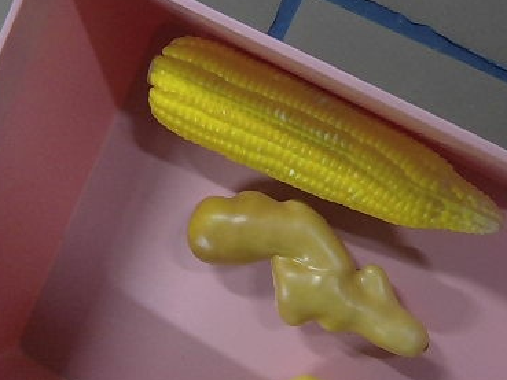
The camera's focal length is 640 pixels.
I'd like to know the width of the corn cob at pixel x=312, y=136. Measure in metres.

0.045

What's the distance between the ginger root at pixel x=305, y=275 and the corn cob at pixel x=312, y=136 in metres?

0.072

Estimate how far from the lens the corn cob at pixel x=312, y=136 is. Measure in metres.

0.300

